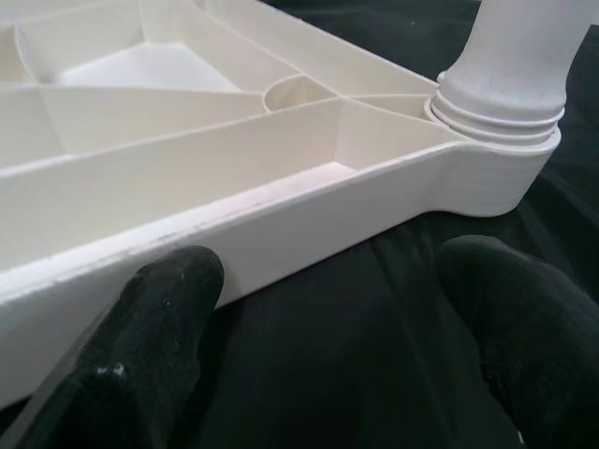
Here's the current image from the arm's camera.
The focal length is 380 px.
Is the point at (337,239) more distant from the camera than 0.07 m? yes
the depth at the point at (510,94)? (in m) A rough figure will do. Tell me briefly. Around 0.14 m.
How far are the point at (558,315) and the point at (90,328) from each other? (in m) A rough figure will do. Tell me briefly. They're about 0.08 m apart.
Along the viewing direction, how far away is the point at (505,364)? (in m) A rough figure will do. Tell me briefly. Approximately 0.07 m.
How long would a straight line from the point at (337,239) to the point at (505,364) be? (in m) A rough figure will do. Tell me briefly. Around 0.07 m, point to point.
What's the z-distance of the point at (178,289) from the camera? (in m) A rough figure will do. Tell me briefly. 0.07 m or so.
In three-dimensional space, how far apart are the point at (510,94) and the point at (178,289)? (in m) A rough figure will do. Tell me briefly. It's about 0.13 m.
